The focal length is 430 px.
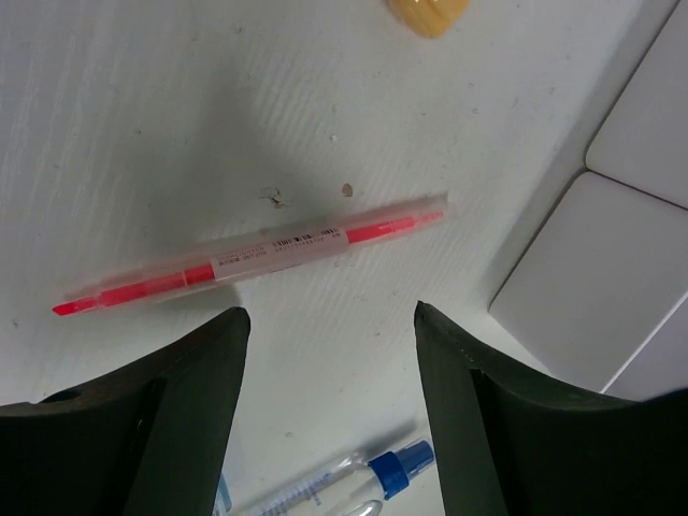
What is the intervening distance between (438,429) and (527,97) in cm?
13.4

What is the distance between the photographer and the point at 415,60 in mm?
139

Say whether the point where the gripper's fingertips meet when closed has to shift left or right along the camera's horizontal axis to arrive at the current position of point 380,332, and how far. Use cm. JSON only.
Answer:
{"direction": "right", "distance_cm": 2.1}

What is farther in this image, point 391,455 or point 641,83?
point 391,455

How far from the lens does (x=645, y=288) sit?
17.6 cm

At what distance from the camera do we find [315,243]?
0.520ft

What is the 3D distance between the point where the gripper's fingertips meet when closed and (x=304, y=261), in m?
0.025

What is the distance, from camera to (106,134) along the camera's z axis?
109 millimetres

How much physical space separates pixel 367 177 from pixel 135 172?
0.076 meters

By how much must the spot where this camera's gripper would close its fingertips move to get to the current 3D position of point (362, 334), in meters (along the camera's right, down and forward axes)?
(0.013, 0.015, 0.049)

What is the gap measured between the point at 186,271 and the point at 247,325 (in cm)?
2.8

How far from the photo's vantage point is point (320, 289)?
0.563 feet

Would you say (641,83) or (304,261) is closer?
(304,261)

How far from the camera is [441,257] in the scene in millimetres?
197

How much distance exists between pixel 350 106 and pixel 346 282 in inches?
2.77

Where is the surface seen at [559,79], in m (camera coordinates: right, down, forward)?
(0.088, -0.075, 0.174)

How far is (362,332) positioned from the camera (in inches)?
7.79

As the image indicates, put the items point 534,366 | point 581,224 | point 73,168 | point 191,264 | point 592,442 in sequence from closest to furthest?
point 592,442 → point 73,168 → point 191,264 → point 581,224 → point 534,366

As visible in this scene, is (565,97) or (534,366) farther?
(534,366)

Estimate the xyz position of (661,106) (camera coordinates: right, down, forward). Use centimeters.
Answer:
(13.5, -6.6, 18.0)

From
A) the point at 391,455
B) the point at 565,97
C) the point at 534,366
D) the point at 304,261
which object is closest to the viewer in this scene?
the point at 304,261

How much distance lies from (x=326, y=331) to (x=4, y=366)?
11.2 centimetres

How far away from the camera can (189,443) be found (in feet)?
0.308

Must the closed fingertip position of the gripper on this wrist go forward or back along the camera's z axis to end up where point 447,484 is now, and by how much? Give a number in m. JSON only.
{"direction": "back", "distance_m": 0.045}

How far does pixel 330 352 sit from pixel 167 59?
0.436 feet

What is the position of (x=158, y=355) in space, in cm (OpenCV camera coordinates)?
(-4.4, 2.2, 10.0)

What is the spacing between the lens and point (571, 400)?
0.219 feet
